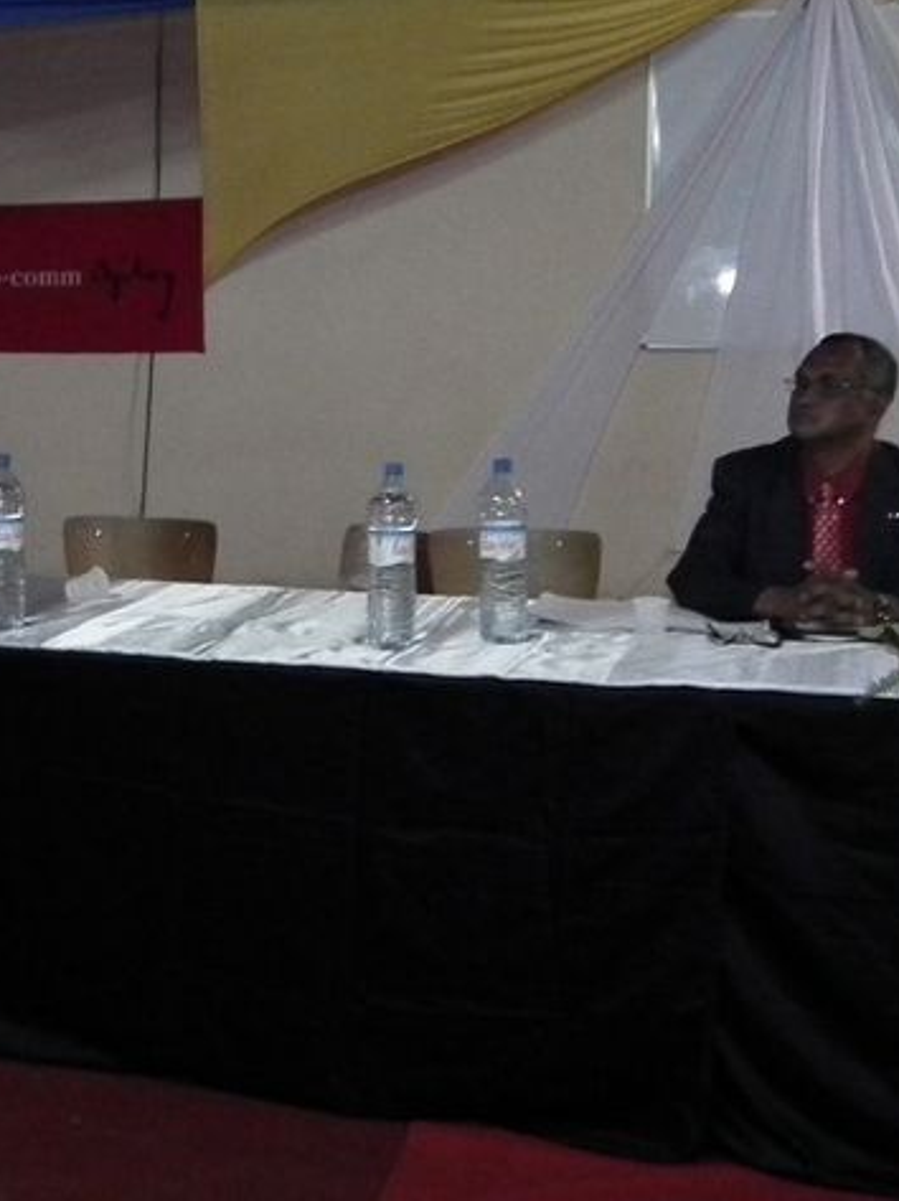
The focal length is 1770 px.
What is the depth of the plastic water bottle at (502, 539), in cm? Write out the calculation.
Opposite edges: (498, 456), (507, 643)
Actual size ≈ 27.5 cm
Size in pixels = √((507 − 498)² + (643 − 456)²) = 187 px
Distance from the camera = focal length × actual size ÷ size in pixels = 1770 × 27.5 ÷ 187 = 260.3 cm
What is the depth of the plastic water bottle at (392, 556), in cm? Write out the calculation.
Opposite edges: (392, 462), (392, 651)
Actual size ≈ 27.7 cm
Size in pixels = 651 − 462 = 189 px
Distance from the camera = focal length × actual size ÷ size in pixels = 1770 × 27.7 ÷ 189 = 259.4 cm
